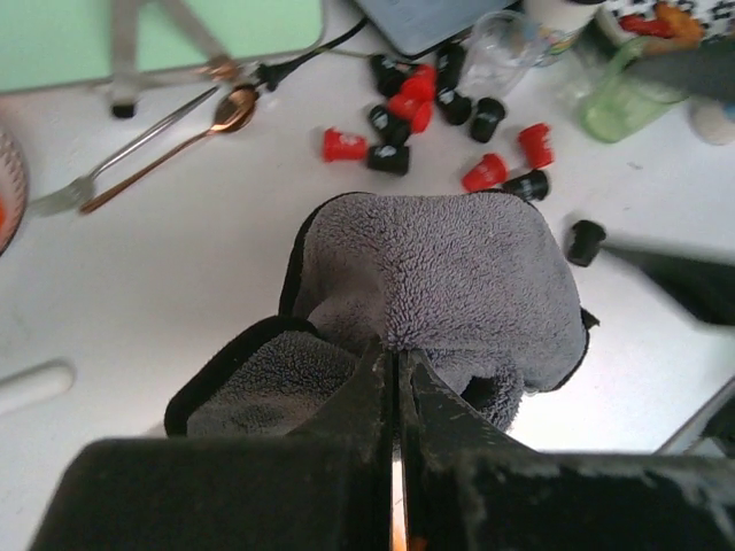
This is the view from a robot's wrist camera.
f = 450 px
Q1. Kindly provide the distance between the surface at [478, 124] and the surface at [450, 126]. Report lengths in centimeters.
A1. About 3.3 cm, straight-line.

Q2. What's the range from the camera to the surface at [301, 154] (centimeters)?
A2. The depth is 48.1 cm.

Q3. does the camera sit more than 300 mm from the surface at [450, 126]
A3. Yes

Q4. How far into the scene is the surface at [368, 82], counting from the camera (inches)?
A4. I'd say 20.3 in.

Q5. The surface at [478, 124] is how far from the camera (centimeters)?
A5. That's 49.1 cm.

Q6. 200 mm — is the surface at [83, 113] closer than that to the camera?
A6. No

